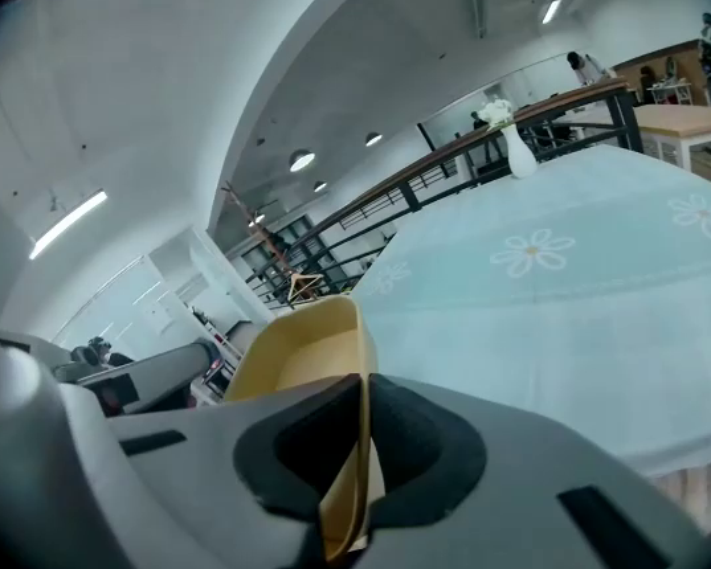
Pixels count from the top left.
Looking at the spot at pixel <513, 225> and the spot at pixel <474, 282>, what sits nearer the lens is the spot at pixel <474, 282>.
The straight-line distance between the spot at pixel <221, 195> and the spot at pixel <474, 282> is 122.4 in.
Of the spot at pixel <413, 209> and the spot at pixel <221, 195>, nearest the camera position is the spot at pixel <413, 209>.
